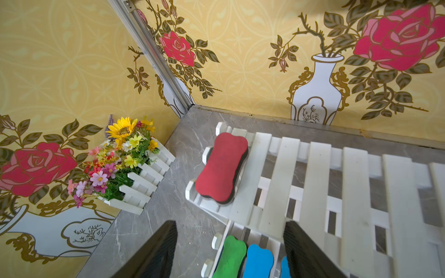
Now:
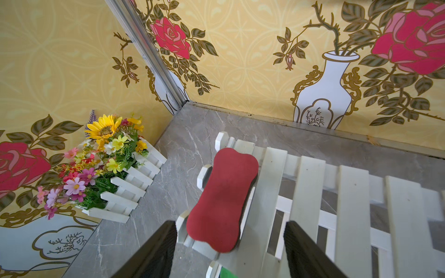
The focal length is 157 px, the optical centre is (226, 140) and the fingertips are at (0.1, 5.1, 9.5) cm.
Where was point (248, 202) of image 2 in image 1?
[241, 170]
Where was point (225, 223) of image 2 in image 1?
[223, 183]
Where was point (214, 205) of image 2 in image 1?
[215, 171]
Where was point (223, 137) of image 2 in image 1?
[222, 126]
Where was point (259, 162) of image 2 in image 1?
[248, 142]
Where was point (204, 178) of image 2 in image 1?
[207, 155]
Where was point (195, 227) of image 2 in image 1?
[202, 186]
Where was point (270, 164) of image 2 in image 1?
[258, 144]
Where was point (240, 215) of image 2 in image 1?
[233, 177]
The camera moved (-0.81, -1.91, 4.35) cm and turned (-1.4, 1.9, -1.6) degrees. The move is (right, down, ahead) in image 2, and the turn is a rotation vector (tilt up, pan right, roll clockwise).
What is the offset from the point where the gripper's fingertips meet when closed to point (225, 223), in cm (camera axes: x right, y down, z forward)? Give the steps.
Same point in image 1: (223, 183)
Lens distortion: small
Without the rotation = (223, 183) rotated by (1.4, -1.9, 1.6) degrees = (217, 179)
Disparity in y = 179 − 223 = -44 px
Pixels from centre = 179 − 140 = 39 px
Depth = (focal length × move down − pixels from centre × move ahead) / disparity = (157 × (-1.91) − 39 × 4.35) / (-44) = (-299.87 − 169.65) / (-44) = -469.52 / (-44) = 10.7 cm
Right of the camera ≈ -0.1 cm
Down from the camera ≈ 5.4 cm
From the fingertips = (right, down, depth) − fingertips = (-0.1, 5.4, 10.7) − (0.1, 5.1, 9.5) = (-0.2, 0.3, 1.2) cm
Would the fingertips close on that exact spot? maybe
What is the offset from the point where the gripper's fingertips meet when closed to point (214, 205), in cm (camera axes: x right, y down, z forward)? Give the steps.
Same point in image 1: (215, 171)
Lens distortion: small
Without the rotation = (215, 171) rotated by (1.4, -1.9, 1.6) degrees = (209, 167)
Disparity in y = 167 − 205 = -38 px
Pixels from centre = 167 − 140 = 27 px
Depth = (focal length × move down − pixels from centre × move ahead) / disparity = (157 × (-1.91) − 27 × 4.35) / (-38) = (-299.87 − 117.45) / (-38) = -417.32 / (-38) = 11.0 cm
Right of the camera ≈ -0.8 cm
Down from the camera ≈ 4.3 cm
From the fingertips = (right, down, depth) − fingertips = (-0.8, 4.3, 11.0) − (0.1, 5.1, 9.5) = (-0.9, -0.8, 1.5) cm
Would the fingertips close on that exact spot? no
